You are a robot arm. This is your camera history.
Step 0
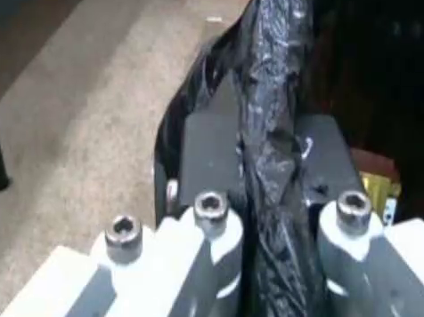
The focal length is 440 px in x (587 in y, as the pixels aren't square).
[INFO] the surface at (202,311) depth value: 8.6 centimeters
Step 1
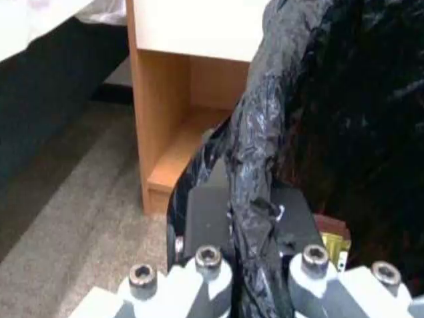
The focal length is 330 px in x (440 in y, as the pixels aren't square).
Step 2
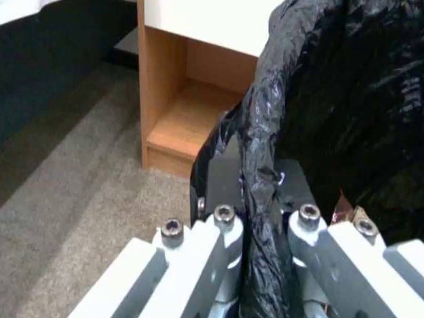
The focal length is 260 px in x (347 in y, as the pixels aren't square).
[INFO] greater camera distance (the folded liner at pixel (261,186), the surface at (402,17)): the surface at (402,17)
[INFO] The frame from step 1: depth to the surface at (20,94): 45.9 centimeters
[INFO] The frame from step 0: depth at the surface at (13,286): 54.4 centimeters
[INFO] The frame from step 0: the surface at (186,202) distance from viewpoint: 9.6 centimeters
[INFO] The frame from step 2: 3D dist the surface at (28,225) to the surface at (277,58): 58.8 centimeters
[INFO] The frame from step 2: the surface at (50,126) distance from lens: 72.5 centimeters
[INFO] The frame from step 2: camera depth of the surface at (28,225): 53.1 centimeters
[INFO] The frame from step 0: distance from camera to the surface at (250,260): 9.6 centimeters
